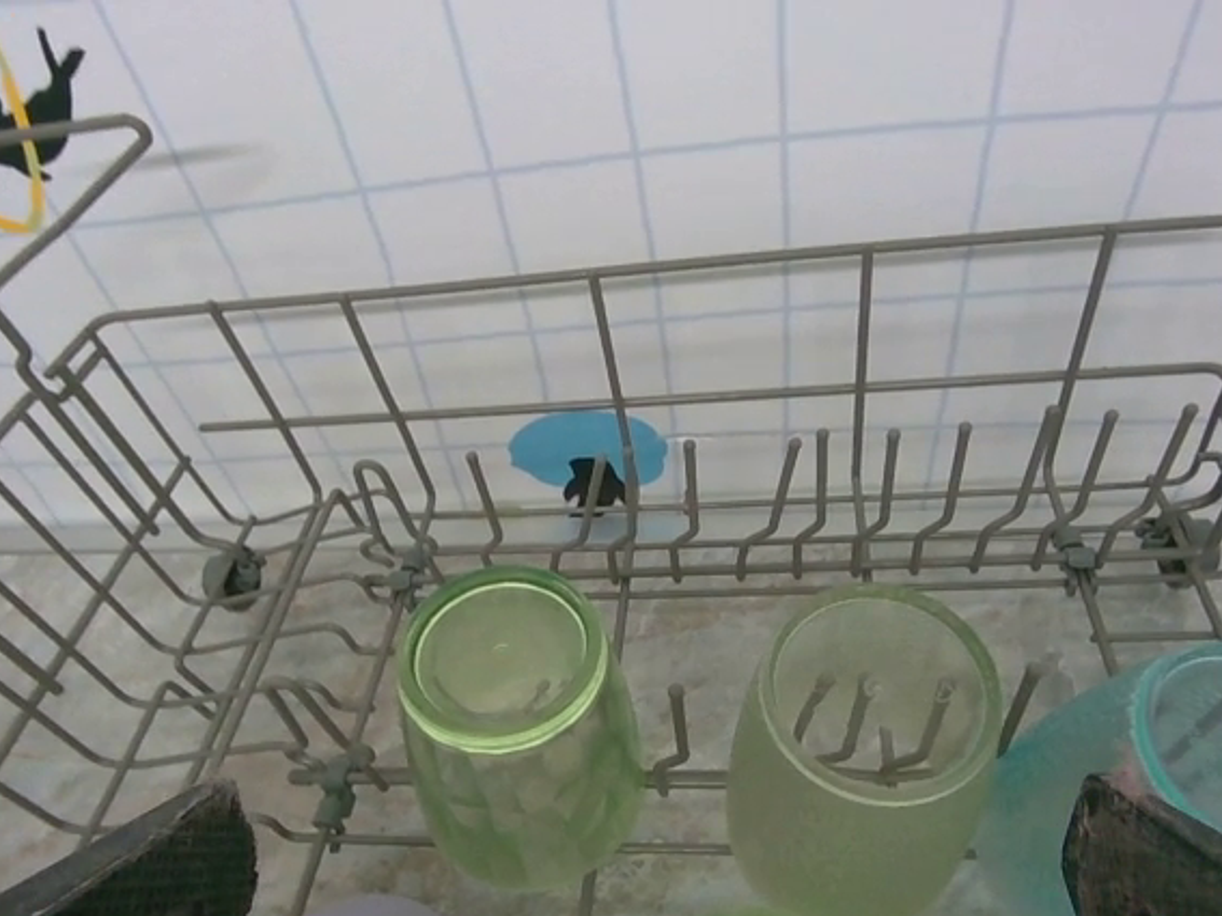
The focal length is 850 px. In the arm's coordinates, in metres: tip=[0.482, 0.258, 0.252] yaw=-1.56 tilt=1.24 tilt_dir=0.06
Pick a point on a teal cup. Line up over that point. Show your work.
Teal cup: pixel (1214, 757)
Where the gripper would land: below the image
Offset right in the image ≈ 0.115 m
Offset up in the image ≈ 0.056 m
Image right, in the arm's axes = (cos(yaw), sin(yaw)) = (cos(-1.56), sin(-1.56)) = (0.011, -1.000)
Image up, in the arm's axes = (-sin(yaw), cos(yaw)) = (1.000, 0.011)
Move = offset right * image right + offset up * image up = 0.115 * (0.011, -1.000) + 0.056 * (1.000, 0.011) = (0.057, -0.114) m
Goal = tip + move = (0.482, 0.258) + (0.057, -0.114) = (0.539, 0.144) m
Length of the move = sqrt(0.057^2 + (-0.114)^2) = 0.127 m
Lined up before the move (within 0.02 m)? 0.127 >= 0.02, so no
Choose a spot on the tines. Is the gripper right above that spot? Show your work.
Tines: pixel (884, 483)
Where the gripper would land: below the image
Offset right in the image ≈ 0.088 m
Offset up in the image ≈ 0.281 m
Image right, in the arm's axes = (cos(yaw), sin(yaw)) = (cos(-1.56), sin(-1.56)) = (0.011, -1.000)
Image up, in the arm's axes = (-sin(yaw), cos(yaw)) = (1.000, 0.011)
Move = offset right * image right + offset up * image up = 0.088 * (0.011, -1.000) + 0.281 * (1.000, 0.011) = (0.282, -0.085) m
Goal = tip + move = (0.482, 0.258) + (0.282, -0.085) = (0.764, 0.173) m
Length of the move = sqrt(0.282^2 + (-0.085)^2) = 0.295 m
Lined up (within 0.02 m)? 0.295 >= 0.02, so no
